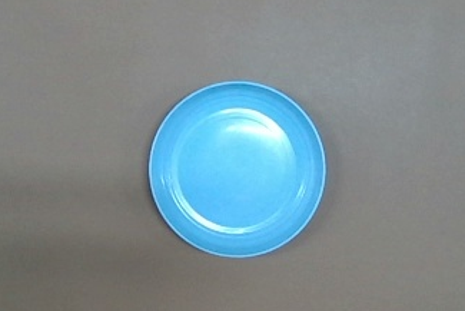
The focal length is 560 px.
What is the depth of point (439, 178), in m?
0.636
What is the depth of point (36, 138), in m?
0.641
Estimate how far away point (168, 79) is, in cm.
63.7
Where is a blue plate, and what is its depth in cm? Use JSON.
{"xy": [238, 155], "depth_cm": 63.6}
